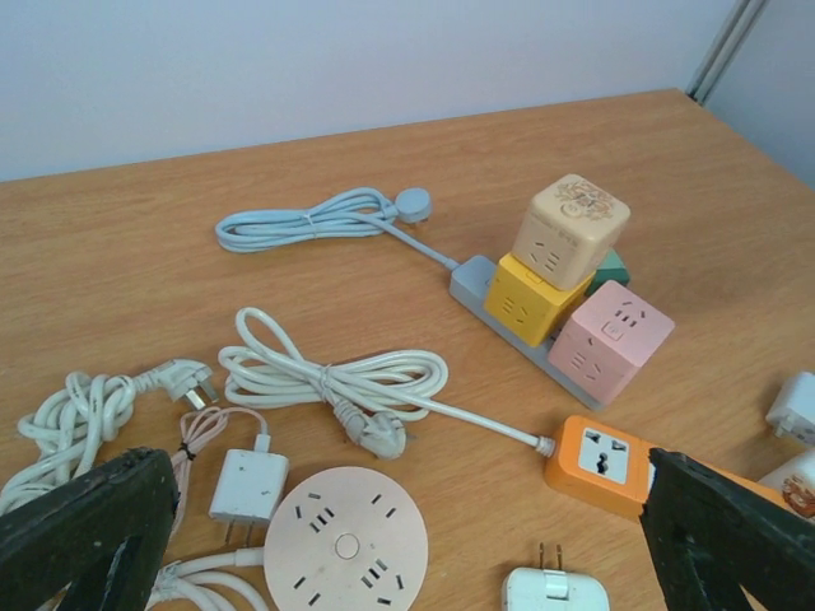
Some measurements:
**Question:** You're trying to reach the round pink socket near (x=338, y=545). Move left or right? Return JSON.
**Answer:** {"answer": "left"}

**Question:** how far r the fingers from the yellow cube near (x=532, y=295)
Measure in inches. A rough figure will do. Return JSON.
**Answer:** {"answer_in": 12}

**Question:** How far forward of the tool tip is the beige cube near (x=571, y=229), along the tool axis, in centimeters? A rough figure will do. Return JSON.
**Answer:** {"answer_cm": 26}

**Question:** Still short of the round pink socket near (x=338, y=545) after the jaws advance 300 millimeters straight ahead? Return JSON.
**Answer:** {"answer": false}

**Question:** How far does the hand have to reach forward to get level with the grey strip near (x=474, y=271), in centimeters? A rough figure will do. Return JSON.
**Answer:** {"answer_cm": 36}

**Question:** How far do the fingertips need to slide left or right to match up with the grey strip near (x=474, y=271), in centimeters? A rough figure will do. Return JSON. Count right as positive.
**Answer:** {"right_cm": 6}

